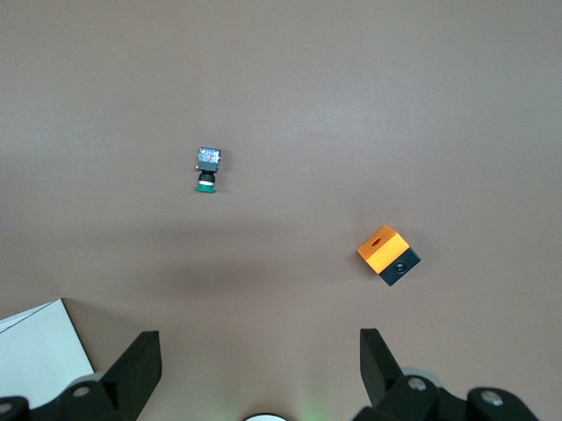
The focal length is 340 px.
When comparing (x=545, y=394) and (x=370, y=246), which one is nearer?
(x=370, y=246)

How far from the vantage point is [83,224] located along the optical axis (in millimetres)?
646

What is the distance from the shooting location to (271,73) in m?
0.604

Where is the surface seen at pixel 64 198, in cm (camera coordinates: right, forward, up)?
(-41.4, 63.9, 2.5)

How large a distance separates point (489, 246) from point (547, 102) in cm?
28.0

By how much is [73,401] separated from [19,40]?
2.419ft

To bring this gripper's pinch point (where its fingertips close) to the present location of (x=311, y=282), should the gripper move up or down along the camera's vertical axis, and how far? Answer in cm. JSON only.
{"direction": "down", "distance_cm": 7.8}

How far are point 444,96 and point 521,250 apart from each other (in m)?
0.330

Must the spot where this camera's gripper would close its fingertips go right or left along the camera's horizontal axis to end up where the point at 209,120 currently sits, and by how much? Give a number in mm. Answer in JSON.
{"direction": "left", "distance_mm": 123}

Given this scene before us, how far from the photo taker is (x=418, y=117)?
2.010 feet

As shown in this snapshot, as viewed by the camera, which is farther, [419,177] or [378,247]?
[419,177]

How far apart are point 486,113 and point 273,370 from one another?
0.638 metres

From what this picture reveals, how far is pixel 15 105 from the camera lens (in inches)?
24.20

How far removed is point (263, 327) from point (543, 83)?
68.5cm

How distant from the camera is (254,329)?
674 millimetres

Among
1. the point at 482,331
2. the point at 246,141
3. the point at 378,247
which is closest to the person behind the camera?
the point at 378,247

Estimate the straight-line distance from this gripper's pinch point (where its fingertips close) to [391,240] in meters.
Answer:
0.450

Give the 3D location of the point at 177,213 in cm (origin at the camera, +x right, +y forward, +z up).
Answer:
(-19.9, 64.2, -0.3)

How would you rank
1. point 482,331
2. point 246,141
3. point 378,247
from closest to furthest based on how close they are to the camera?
point 378,247 → point 246,141 → point 482,331

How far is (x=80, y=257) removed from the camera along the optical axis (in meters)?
0.655

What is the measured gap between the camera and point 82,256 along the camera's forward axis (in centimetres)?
65.4

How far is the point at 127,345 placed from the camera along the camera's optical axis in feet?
2.231

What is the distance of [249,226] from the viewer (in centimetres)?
64.4

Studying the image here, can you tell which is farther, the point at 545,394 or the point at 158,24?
the point at 545,394

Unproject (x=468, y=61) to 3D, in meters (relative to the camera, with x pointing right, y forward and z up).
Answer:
(0.329, 0.597, 0.267)

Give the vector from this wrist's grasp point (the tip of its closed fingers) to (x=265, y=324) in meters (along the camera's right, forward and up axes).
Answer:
(-0.024, 0.508, -0.163)

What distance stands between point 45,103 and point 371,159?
604 mm
